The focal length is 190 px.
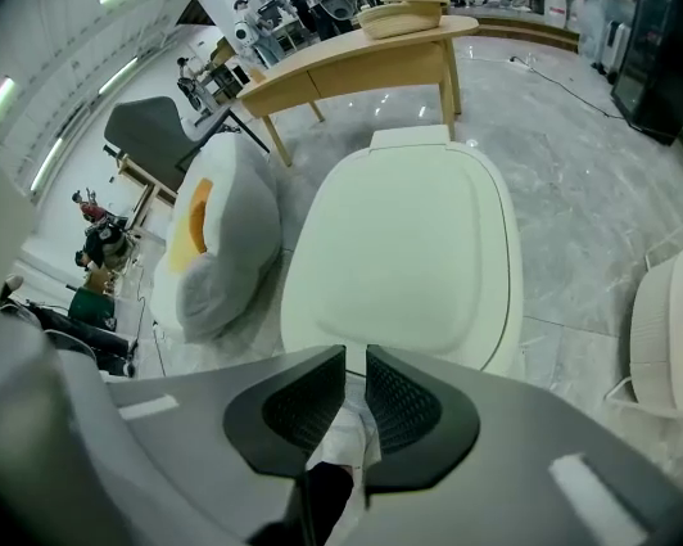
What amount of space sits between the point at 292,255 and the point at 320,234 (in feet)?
1.925

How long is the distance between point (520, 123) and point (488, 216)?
967 millimetres

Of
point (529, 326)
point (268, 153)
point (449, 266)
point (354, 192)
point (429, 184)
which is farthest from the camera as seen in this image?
point (268, 153)

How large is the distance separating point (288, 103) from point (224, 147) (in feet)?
1.011

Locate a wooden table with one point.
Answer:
(358,53)

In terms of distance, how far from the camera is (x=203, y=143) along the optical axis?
705mm

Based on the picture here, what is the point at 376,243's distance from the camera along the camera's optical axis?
17.0 centimetres

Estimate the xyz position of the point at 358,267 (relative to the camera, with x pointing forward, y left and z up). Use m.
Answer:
(0.175, -0.016, 0.005)

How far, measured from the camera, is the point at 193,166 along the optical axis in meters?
0.757

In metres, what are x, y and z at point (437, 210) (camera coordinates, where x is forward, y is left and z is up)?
(0.161, -0.089, 0.058)

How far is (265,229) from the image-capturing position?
57.7 cm

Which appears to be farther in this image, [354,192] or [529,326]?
[529,326]

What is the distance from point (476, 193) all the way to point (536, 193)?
619 mm

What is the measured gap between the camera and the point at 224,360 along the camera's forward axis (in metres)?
0.744

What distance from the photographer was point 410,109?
0.775 metres

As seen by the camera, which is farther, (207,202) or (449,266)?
(207,202)

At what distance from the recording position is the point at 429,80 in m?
0.330

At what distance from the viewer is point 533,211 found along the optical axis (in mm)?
424
